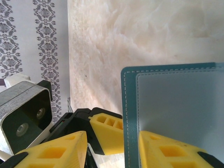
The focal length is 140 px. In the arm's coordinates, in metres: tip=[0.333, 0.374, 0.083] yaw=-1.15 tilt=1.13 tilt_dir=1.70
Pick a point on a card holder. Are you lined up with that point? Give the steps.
Card holder: at (171, 101)
Where the gripper would land if it went straight down: (125, 133)
Gap right in the image ≈ 0.018 m
Gap up in the image ≈ 0.026 m
Image right, in the arm's axes = (cos(yaw), sin(yaw)) = (cos(-1.15), sin(-1.15)) = (0.408, -0.913)
Image up, in the arm's axes = (-sin(yaw), cos(yaw)) = (0.913, 0.408)
Move = gap right × image right + gap up × image up = 0.018 × (0.408, -0.913) + 0.026 × (0.913, 0.408) = (0.031, -0.006) m
Target = tip + move = (0.333, 0.374) + (0.031, -0.006) = (0.364, 0.368) m
Distance to move = √(0.031² + (-0.006)²) = 0.032 m
Lined up (within 0.02 m)? 0.032 ≥ 0.02, so no
